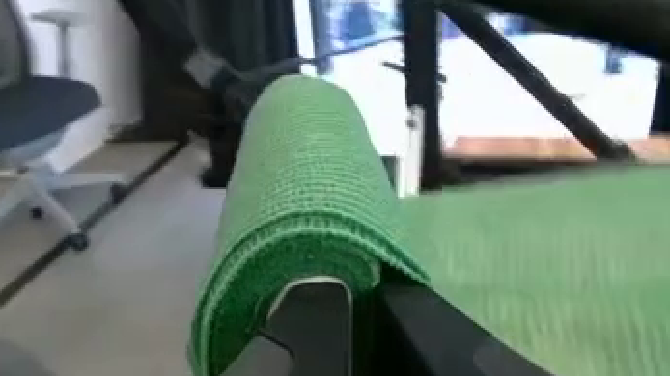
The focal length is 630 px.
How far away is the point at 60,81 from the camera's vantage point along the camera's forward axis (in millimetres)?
2299

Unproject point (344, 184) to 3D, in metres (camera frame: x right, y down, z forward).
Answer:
(0.001, -0.001, 0.105)

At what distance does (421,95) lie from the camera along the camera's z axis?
65.7cm

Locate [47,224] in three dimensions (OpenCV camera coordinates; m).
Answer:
(-1.090, 0.139, 2.298)

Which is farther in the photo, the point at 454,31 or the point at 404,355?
the point at 454,31

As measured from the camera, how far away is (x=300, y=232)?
0.300 feet

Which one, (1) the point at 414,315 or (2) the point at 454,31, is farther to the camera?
(2) the point at 454,31

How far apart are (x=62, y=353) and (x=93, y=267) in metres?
0.428

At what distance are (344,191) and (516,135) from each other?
2.506 ft

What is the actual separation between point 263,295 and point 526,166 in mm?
667

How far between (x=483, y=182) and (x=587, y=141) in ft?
0.377

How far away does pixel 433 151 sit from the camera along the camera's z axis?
67.6cm

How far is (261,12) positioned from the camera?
9.524ft

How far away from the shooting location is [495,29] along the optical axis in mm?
629

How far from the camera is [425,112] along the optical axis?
2.180 ft

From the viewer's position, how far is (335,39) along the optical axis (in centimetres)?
328.0

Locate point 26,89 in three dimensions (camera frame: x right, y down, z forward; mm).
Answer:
(-1154, -368, 2249)

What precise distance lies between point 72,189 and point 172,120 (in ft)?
2.204

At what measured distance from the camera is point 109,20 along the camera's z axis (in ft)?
9.068

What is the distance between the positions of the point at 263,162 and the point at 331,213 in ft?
0.082

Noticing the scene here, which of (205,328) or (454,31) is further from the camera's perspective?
(454,31)
